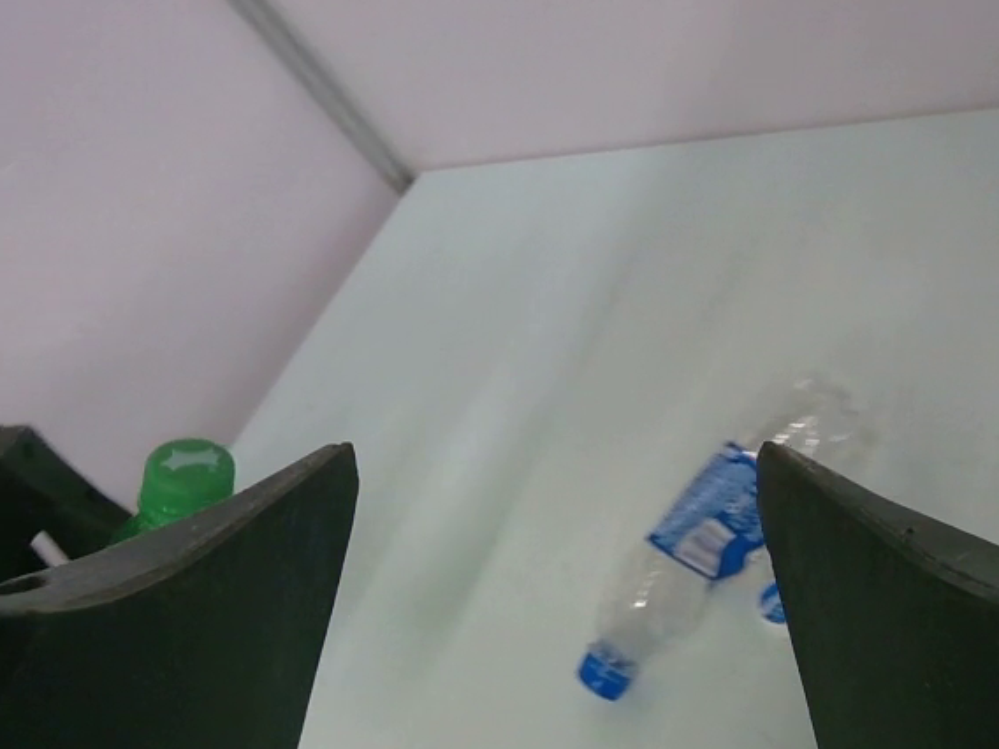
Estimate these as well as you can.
**Would light from a torch held at the blue cap at (605, 674) have to travel left or right across the picture to reach the green bottle at (190, 472)?**
left

**Turn the image a quarter turn anticlockwise: which of the blue cap at (605, 674) or the green bottle at (190, 472) is then nearer the right-hand edge?**
the blue cap

**When painting this scene from back to front, would the blue cap at (605, 674) be painted after the green bottle at (190, 472)?**
no

**First claim: the green bottle at (190, 472) is nearer the camera than the blue cap at (605, 674). Second claim: the blue cap at (605, 674) is nearer the camera than the green bottle at (190, 472). Which is false, the first claim or the second claim?**
the second claim

**Someone behind the camera has a finger on the blue cap at (605, 674). Should I tell them to slide it left or right to reach the green bottle at (190, 472)?**
left

